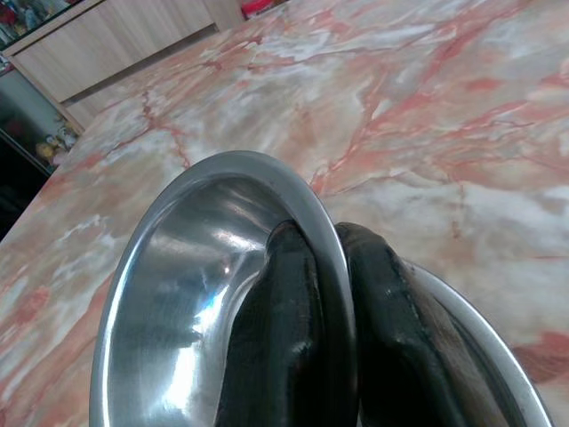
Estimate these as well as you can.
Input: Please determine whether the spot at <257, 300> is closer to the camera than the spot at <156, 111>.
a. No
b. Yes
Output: b
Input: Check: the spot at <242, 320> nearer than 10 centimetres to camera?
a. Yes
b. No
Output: a
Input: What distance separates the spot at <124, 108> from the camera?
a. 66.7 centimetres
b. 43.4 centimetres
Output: a
